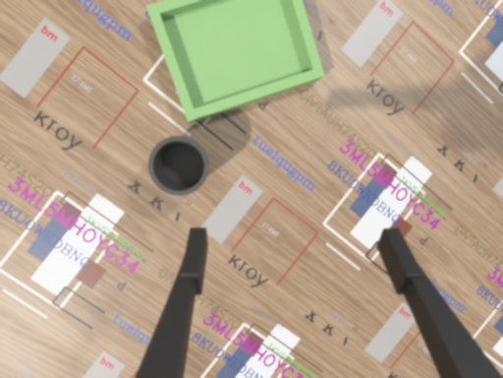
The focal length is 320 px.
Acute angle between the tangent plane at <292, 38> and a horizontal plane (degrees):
1 degree
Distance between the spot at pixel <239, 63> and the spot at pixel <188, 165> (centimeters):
7.8 cm
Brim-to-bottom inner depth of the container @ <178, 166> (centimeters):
3.1 cm
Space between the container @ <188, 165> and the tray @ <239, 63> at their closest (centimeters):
1.1 cm
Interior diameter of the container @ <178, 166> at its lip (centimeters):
3.0 cm
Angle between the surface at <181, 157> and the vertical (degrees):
90 degrees
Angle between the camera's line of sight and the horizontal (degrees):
81 degrees
